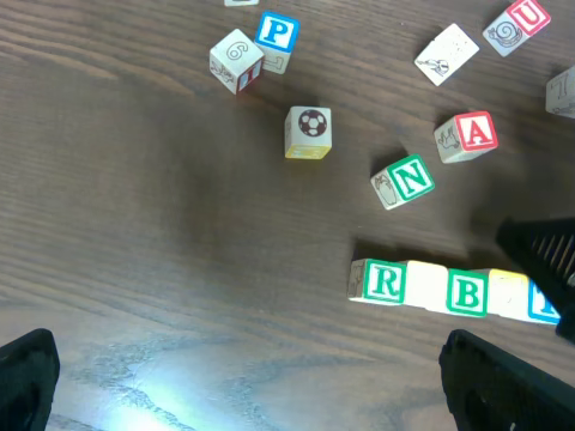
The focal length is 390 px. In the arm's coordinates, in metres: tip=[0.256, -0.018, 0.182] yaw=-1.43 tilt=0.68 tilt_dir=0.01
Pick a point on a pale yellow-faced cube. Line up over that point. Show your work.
Pale yellow-faced cube: pixel (308, 120)
Spot straight below the gripper: (216, 318)
Gap right in the picture ≈ 0.062 m
Gap up in the picture ≈ 0.141 m
Picture right, in the arm's axes = (cos(yaw), sin(yaw)) = (cos(-1.43), sin(-1.43)) = (0.140, -0.990)
Picture up, in the arm's axes = (-sin(yaw), cos(yaw)) = (0.990, 0.140)
Move = gap right · picture right + gap up · picture up = 0.062 · (0.140, -0.990) + 0.141 · (0.990, 0.140) = (0.148, -0.042) m
Goal = tip + move = (0.256, -0.018) + (0.148, -0.042) = (0.404, -0.060) m
Length of the move = √(0.148² + (-0.042)²) = 0.154 m
Lined up to begin with (within 0.02 m)? 0.154 ≥ 0.02, so no
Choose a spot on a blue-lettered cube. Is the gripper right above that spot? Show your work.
Blue-lettered cube: pixel (279, 28)
Spot straight below the gripper: (216, 318)
Gap right in the picture ≈ 0.043 m
Gap up in the picture ≈ 0.215 m
Picture right, in the arm's axes = (cos(yaw), sin(yaw)) = (cos(-1.43), sin(-1.43)) = (0.140, -0.990)
Picture up, in the arm's axes = (-sin(yaw), cos(yaw)) = (0.990, 0.140)
Move = gap right · picture right + gap up · picture up = 0.043 · (0.140, -0.990) + 0.215 · (0.990, 0.140) = (0.219, -0.012) m
Goal = tip + move = (0.256, -0.018) + (0.219, -0.012) = (0.475, -0.030) m
Length of the move = √(0.219² + (-0.012)²) = 0.219 m
Lined up (within 0.02 m)? 0.219 ≥ 0.02, so no
